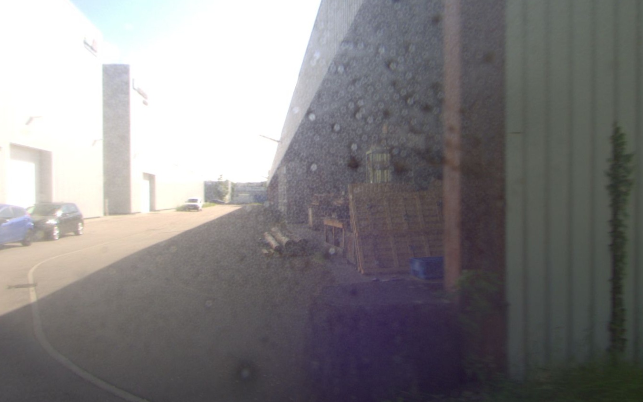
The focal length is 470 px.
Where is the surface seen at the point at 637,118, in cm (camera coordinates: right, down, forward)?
(236, -59, 353)

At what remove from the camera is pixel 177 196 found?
71.4m

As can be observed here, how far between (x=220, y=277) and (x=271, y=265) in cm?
167

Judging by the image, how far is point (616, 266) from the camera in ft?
11.6

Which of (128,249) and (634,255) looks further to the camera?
(128,249)

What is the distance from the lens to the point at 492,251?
3506mm

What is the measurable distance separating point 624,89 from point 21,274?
11.8m

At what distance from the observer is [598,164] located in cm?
352

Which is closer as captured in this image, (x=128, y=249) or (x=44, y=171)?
(x=128, y=249)

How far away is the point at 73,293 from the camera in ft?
26.8

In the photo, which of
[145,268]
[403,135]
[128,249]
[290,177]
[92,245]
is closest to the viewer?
[145,268]

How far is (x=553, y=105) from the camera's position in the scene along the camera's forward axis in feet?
11.4

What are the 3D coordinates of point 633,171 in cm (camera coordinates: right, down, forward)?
(233, -21, 353)

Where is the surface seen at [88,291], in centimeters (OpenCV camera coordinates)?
(-420, 156, 837)

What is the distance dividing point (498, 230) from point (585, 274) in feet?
2.39

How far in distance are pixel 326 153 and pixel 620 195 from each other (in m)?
38.7

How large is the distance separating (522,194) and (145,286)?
279 inches

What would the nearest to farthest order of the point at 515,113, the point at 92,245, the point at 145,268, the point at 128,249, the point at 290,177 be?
the point at 515,113, the point at 145,268, the point at 128,249, the point at 92,245, the point at 290,177

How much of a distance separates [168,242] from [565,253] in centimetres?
1484

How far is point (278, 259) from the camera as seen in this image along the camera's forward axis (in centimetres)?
1121

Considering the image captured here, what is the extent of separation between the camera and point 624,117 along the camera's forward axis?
140 inches

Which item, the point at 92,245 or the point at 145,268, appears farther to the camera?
the point at 92,245

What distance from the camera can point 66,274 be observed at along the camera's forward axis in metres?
10.4
